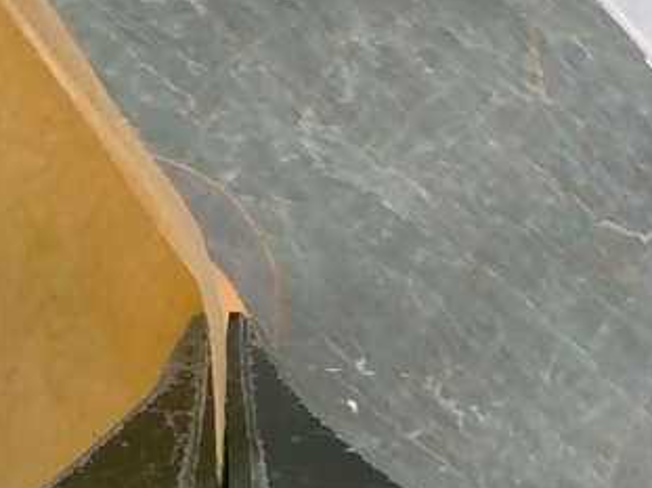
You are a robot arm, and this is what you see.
Which is the closer of the two, the spot at pixel x=376, y=181 or the spot at pixel x=311, y=482?
A) the spot at pixel x=311, y=482
B) the spot at pixel x=376, y=181
A
I'd like the distance from the camera to the spot at pixel x=483, y=114.
A) 64 centimetres
B) 122 centimetres
A
what depth is the spot at pixel x=210, y=156 at
A) 175 centimetres
B) 305 centimetres
C) 101 centimetres
D) 58 centimetres
D
